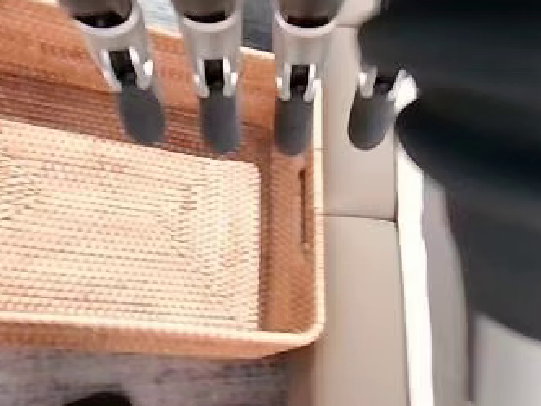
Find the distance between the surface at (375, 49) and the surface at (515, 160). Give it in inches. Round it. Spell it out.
One inch
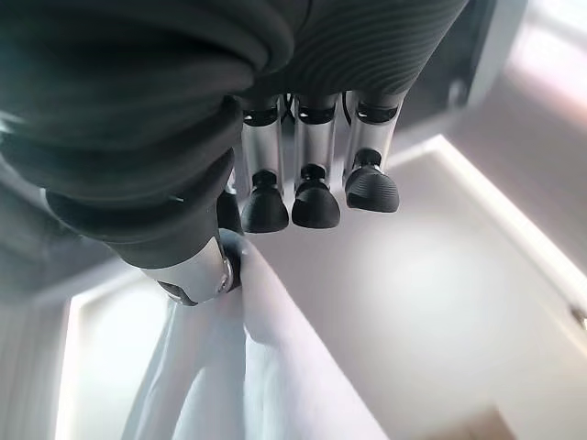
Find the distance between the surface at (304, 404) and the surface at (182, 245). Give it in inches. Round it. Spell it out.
Three inches
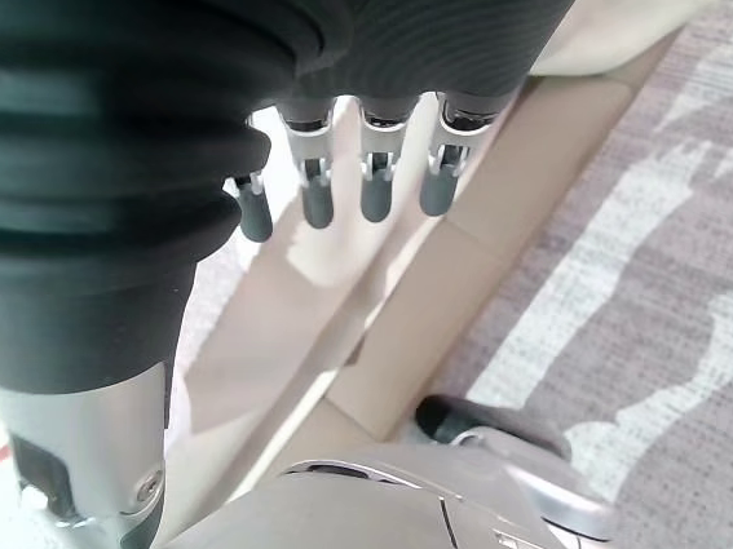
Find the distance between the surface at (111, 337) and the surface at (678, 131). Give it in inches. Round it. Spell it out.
Twenty-eight inches
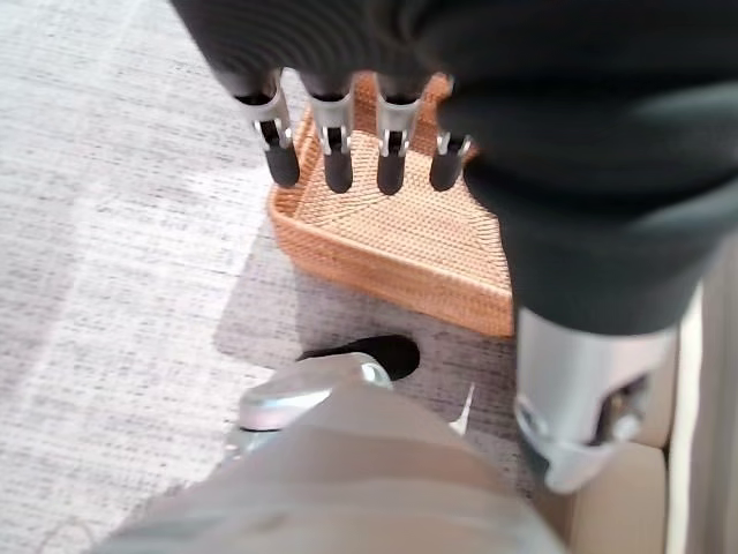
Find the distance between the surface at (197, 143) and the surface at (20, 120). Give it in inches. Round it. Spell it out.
Eleven inches
